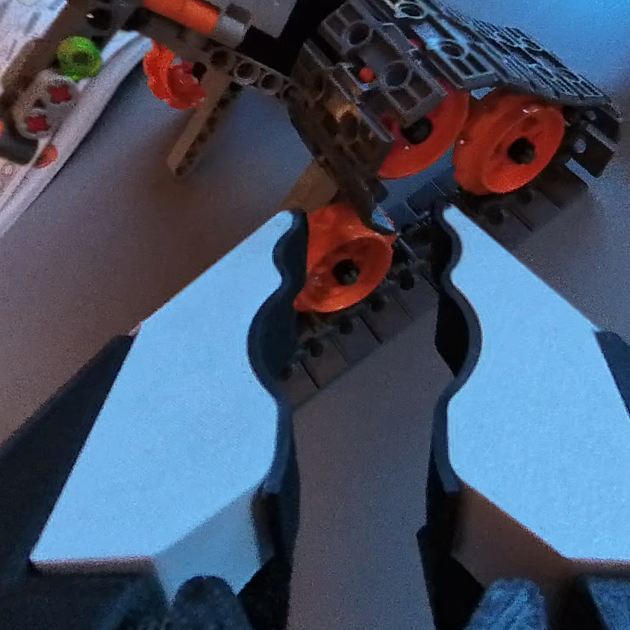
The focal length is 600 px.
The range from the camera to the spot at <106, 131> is 26.6 cm.
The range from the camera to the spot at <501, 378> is 8.4 cm.
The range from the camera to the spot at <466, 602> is 15.8 cm.
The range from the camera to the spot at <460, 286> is 10.2 cm.
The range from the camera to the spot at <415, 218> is 19.8 cm.
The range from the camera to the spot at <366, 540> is 17.2 cm.
